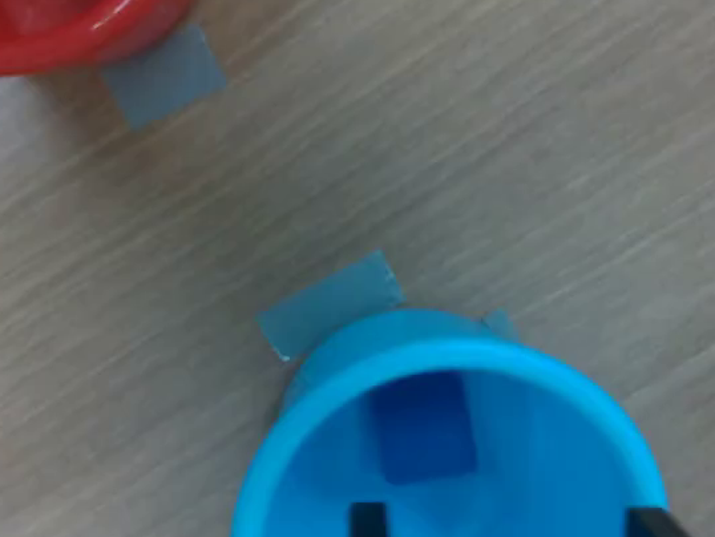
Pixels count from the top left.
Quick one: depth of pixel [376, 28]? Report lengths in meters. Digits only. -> 0.237
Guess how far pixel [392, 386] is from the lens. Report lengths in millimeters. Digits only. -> 244
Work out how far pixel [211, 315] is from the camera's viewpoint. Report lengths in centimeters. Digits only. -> 24.8
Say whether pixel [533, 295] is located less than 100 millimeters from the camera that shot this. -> Nope
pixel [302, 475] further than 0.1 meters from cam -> Yep
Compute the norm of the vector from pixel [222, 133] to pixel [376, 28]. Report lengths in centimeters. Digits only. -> 5.4
